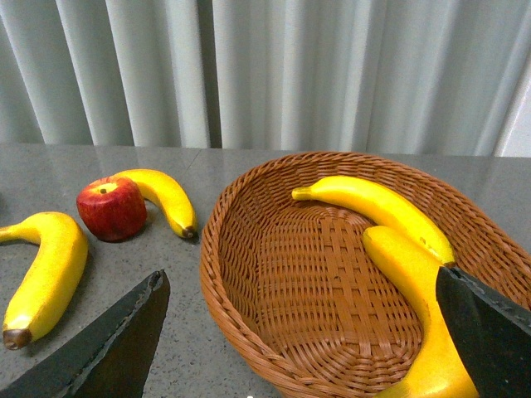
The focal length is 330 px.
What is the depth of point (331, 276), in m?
0.309
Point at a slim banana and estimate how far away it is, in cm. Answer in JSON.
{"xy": [360, 195], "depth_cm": 38.1}
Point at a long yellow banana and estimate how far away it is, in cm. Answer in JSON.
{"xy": [161, 190], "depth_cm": 40.8}
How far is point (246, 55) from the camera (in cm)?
57.3
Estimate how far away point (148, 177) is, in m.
0.436
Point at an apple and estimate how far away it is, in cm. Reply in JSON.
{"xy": [111, 205], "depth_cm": 34.8}
